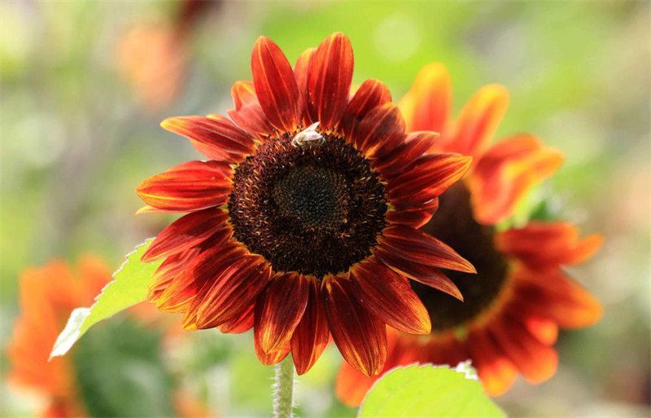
Quick one: how much further out is the orange-tipped petal at x=548, y=244 than the flower disc florets at x=308, y=204?
Answer: Approx. 5.4 in.
Quick one: how much further out is the point at x=469, y=242 than the sunflower at x=303, y=214?
Answer: Approx. 5.4 in.
What's the depth to the green leaf at x=110, y=298?
Answer: Approx. 16.0 in.
